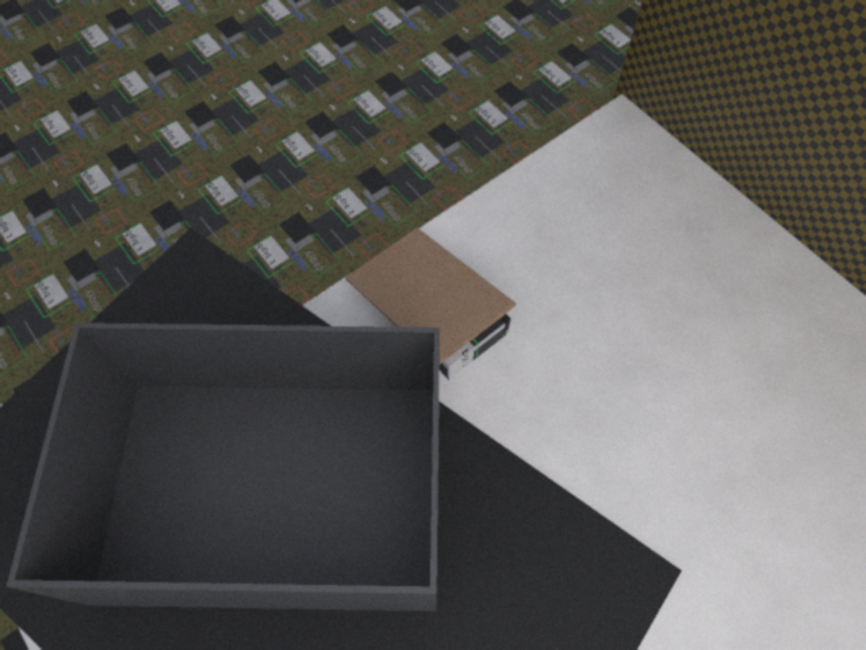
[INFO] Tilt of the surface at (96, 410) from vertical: 0 degrees
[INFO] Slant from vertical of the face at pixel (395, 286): 74 degrees
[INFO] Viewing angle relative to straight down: 26 degrees
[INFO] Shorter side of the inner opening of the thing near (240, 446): 20.3cm
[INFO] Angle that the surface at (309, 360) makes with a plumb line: 0 degrees
